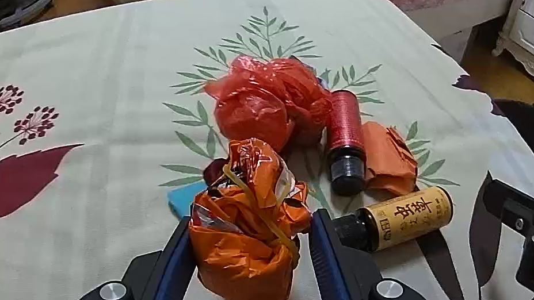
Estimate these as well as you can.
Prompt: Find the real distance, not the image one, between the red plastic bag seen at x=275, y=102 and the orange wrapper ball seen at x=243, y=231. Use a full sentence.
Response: Measured in 3D, the distance from the red plastic bag seen at x=275, y=102 to the orange wrapper ball seen at x=243, y=231 is 0.082 metres.

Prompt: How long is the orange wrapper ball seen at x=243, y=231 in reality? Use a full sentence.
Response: The span of the orange wrapper ball seen at x=243, y=231 along its longest direction is 0.054 metres.

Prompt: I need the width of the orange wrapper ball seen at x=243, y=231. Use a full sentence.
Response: Side to side, the width of the orange wrapper ball seen at x=243, y=231 is about 0.034 metres.

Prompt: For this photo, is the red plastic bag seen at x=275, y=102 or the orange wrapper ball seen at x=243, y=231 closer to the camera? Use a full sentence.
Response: Comparing the red plastic bag seen at x=275, y=102 with the orange wrapper ball seen at x=243, y=231, the nearer to the camera is the orange wrapper ball.

